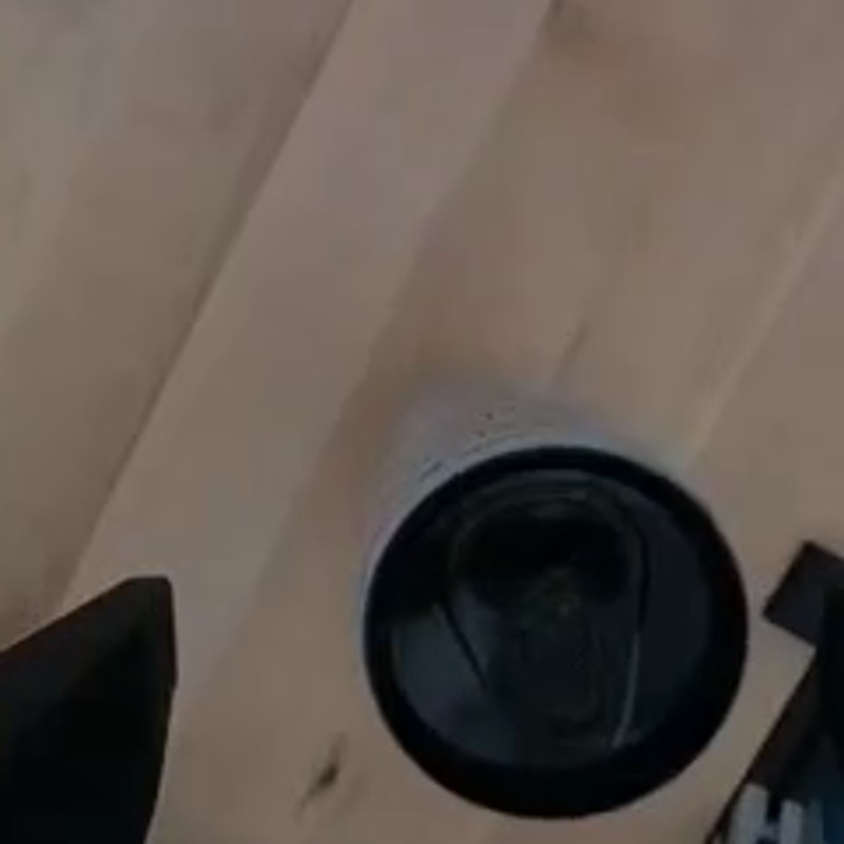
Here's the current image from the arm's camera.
Measured across, the can at 551,628 comes to 2 inches.
The range from the camera to the can at 551,628 is 7 inches.
